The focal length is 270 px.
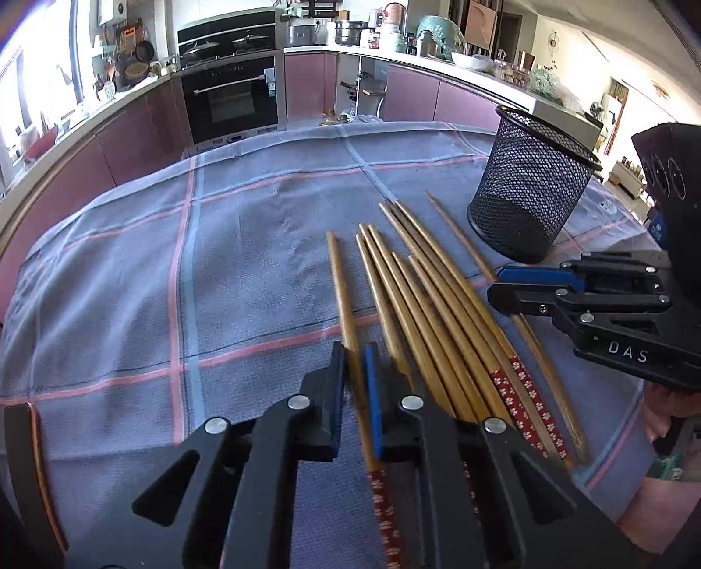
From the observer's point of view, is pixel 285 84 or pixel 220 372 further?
pixel 285 84

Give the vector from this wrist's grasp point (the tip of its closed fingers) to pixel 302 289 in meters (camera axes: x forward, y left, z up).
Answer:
(0.022, 0.028, 0.031)

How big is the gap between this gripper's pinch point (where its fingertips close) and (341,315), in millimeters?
21

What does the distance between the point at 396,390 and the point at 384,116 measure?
152.5 cm

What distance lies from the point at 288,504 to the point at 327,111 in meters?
2.511

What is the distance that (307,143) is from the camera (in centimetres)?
26.0

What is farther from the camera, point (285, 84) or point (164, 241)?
point (285, 84)

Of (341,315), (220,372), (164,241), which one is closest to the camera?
(220,372)

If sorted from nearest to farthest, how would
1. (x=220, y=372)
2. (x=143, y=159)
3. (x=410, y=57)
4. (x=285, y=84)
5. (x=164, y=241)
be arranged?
(x=220, y=372), (x=164, y=241), (x=410, y=57), (x=143, y=159), (x=285, y=84)

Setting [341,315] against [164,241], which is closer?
[341,315]

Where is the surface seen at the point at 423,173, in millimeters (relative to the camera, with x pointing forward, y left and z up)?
(247, -71, 109)

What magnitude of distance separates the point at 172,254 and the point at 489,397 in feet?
0.710

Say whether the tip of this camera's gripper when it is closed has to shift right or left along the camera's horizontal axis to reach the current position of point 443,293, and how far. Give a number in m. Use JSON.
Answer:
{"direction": "right", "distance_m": 0.054}

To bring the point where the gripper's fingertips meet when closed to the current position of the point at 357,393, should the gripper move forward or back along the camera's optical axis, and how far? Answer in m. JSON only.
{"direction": "back", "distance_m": 0.020}

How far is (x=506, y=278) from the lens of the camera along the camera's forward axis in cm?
15.3

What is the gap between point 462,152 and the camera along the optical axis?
11.14 inches

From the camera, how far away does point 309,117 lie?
2067 millimetres

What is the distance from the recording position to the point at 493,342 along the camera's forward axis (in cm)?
13.4

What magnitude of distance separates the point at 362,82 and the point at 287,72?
788mm

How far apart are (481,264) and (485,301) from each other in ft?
0.105

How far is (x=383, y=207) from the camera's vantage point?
20.4cm

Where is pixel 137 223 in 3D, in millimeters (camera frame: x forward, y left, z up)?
(183, 195, 54)

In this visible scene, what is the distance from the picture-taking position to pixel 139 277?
147 mm

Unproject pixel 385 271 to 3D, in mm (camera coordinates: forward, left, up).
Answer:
(162, -20, 7)

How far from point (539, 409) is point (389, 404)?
0.097 m

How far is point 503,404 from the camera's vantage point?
0.110m

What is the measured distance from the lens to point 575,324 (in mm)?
88
